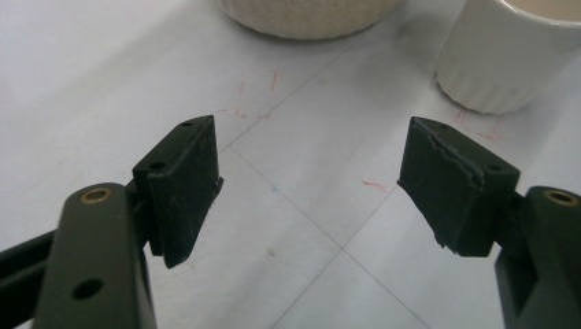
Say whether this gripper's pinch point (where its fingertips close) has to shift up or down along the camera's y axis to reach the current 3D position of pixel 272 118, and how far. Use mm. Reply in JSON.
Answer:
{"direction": "up", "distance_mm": 26}

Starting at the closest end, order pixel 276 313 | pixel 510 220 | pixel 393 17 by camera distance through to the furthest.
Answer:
pixel 510 220, pixel 276 313, pixel 393 17

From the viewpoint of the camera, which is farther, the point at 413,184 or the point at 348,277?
the point at 348,277

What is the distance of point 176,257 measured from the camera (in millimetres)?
84

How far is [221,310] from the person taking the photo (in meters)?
0.143

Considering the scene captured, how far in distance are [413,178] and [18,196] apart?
0.713 feet

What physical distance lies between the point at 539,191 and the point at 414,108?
0.434 ft

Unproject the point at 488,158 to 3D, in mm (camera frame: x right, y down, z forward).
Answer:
(54, -2, 81)

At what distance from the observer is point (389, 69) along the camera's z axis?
214 millimetres

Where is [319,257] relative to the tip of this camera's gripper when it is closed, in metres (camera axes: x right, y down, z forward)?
(0.010, 0.052, 0.046)

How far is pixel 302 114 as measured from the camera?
0.651 feet

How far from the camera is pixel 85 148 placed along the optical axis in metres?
0.190

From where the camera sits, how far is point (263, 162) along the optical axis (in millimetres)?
182

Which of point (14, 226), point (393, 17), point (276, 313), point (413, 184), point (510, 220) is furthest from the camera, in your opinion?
point (393, 17)

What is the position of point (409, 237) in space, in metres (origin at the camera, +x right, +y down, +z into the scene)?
(0.063, 0.039, 0.157)

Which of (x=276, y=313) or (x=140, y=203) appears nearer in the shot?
(x=140, y=203)

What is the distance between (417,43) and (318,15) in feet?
0.277

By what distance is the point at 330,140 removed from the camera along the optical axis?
0.188 meters

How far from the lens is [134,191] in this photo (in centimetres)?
8.2

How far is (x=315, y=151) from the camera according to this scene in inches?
7.26

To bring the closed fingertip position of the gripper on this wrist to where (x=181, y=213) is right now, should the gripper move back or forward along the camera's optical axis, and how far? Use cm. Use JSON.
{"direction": "back", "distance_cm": 2.5}

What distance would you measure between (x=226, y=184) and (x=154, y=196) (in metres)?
0.099

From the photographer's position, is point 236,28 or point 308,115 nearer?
point 308,115

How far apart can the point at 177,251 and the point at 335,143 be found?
12.5 cm

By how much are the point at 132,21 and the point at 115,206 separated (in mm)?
242

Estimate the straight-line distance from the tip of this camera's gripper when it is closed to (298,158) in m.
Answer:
0.075

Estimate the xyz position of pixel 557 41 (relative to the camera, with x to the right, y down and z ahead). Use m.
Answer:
(0.124, -0.057, 0.137)
